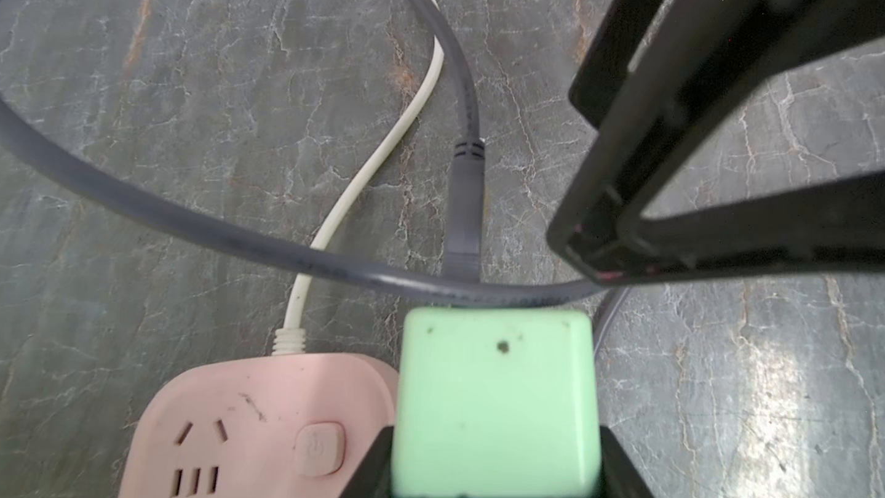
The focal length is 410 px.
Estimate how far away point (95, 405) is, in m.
0.178
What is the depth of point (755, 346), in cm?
17.1
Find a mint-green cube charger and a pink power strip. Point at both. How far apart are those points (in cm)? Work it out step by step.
Mint-green cube charger: pixel (497, 451), depth ≈ 7.4 cm
Pink power strip: pixel (255, 436), depth ≈ 13.6 cm
Gap in the image plane ≈ 8.5 cm
Depth gap = 13.6 − 7.4 = 6.2 cm
Total distance = √(gap in the image plane² + depth gap²) = √(8.5² + 6.2²) = 10.5 cm
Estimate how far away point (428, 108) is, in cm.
21.9
